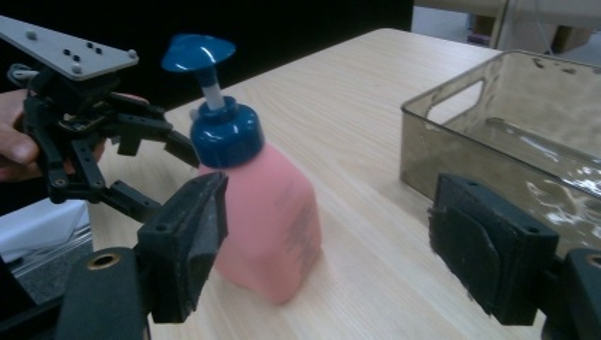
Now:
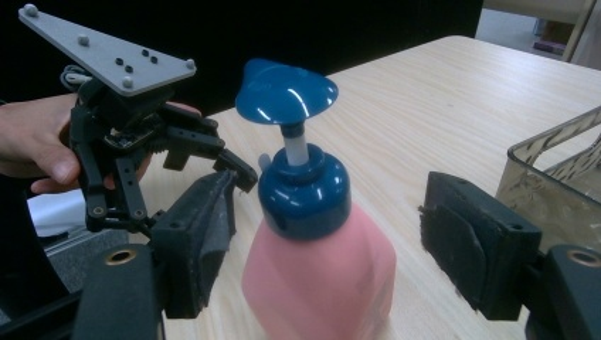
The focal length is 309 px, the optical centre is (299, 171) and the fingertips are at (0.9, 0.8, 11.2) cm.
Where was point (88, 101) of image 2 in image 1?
[40, 90]
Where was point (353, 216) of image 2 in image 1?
[266, 151]
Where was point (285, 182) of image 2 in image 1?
[208, 122]
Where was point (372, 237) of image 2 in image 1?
[284, 168]
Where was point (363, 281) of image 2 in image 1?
[280, 200]
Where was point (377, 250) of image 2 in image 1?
[291, 179]
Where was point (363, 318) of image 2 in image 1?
[286, 233]
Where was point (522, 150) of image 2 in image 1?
[415, 106]
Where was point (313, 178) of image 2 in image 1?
[228, 118]
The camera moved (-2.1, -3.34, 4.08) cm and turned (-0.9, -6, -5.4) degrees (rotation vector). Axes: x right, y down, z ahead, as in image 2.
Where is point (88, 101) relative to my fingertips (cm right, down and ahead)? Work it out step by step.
Match in image 1: (40, 90)
Lens distortion: small
Without the rotation = (40, 90) rotated by (0.9, 6, 5.4) degrees = (98, 70)
Disparity in y = 70 - 101 = -31 px
Pixels from centre = 70 - 171 = -101 px
Depth = (focal length · move down - pixels from centre · move ahead) / disparity = (309 · (-3.34) - (-101) · 4.08) / (-31) = (-1032.06 - (-412.08)) / (-31) = -619.98 / (-31) = 20.0 cm
Right of the camera = (x - centre x) · depth / focal length = (88 - 299) · 20.0 / 309 = -13.7 cm
Down from the camera = (y - centre y) · depth / focal length = (101 - 171) · 20.0 / 309 = -4.5 cm
Offset = (right, down, depth) - fingertips = (-13.7, -4.5, 20.0) - (0.9, 0.8, 11.2) = (-14.6, -5.3, 8.8) cm
Between the fingers? no
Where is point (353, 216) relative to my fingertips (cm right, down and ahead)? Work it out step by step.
Match in image 1: (266, 151)
Lens distortion: small
Without the rotation = (266, 151) rotated by (0.9, 6, 5.4) degrees = (301, 145)
Disparity in y = 145 - 216 = -71 px
Pixels from centre = 145 - 171 = -26 px
Depth = (focal length · move down - pixels from centre · move ahead) / disparity = (309 · (-3.34) - (-26) · 4.08) / (-71) = (-1032.06 - (-106.08)) / (-71) = -925.98 / (-71) = 13.0 cm
Right of the camera = (x - centre x) · depth / focal length = (353 - 299) · 13.0 / 309 = 2.3 cm
Down from the camera = (y - centre y) · depth / focal length = (216 - 171) · 13.0 / 309 = 1.9 cm
Offset = (right, down, depth) - fingertips = (2.3, 1.9, 13.0) - (0.9, 0.8, 11.2) = (1.4, 1.1, 1.8) cm
Between the fingers? maybe
